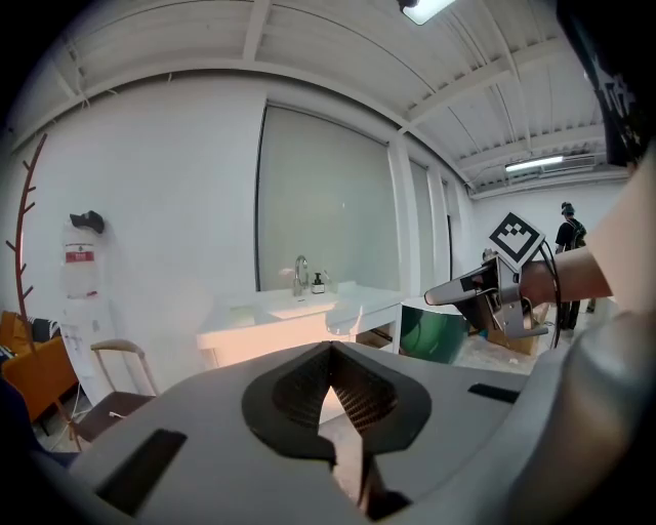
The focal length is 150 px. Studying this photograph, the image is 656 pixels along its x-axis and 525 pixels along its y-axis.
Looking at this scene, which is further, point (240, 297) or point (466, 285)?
point (240, 297)

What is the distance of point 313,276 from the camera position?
3.509ft

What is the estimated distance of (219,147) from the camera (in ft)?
2.586

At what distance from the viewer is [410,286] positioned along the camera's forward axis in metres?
1.696

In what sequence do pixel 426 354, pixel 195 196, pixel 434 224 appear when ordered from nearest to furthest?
pixel 195 196
pixel 426 354
pixel 434 224

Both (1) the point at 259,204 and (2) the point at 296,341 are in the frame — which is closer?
(2) the point at 296,341

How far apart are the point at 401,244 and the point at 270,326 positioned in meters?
1.743

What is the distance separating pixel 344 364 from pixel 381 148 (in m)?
2.465

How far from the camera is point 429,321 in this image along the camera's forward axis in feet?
3.263

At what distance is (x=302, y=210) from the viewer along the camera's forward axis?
124.5 centimetres

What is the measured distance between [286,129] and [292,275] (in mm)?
1368

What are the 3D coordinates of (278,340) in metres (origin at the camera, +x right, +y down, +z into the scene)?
(-0.185, 0.290, 0.519)

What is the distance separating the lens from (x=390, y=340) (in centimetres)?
87.8

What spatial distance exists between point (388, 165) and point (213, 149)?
199.0 cm

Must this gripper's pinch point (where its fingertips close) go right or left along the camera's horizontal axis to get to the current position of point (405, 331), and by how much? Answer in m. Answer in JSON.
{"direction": "right", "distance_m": 0.616}

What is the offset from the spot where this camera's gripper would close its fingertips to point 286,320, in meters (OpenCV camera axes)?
(-0.164, 0.162, 0.433)

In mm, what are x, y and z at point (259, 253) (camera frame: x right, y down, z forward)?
(-506, -64, 1081)

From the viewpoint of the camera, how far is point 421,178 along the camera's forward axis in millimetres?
2241

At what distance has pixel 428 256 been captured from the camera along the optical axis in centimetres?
222.9

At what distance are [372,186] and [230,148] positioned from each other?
4.752 ft

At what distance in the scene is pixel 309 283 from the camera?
1046mm

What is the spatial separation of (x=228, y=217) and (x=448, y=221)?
12.157ft

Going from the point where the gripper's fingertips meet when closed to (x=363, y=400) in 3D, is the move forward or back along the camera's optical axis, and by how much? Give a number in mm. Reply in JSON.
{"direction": "back", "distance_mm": 42}

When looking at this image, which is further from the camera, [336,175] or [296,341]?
[336,175]

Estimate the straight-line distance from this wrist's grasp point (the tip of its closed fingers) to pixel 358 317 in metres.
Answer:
0.636

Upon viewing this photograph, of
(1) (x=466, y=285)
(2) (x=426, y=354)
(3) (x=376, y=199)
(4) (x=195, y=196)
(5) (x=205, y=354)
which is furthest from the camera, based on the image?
(3) (x=376, y=199)

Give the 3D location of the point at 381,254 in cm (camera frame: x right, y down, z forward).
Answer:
(59.1, -8.5, 166.2)
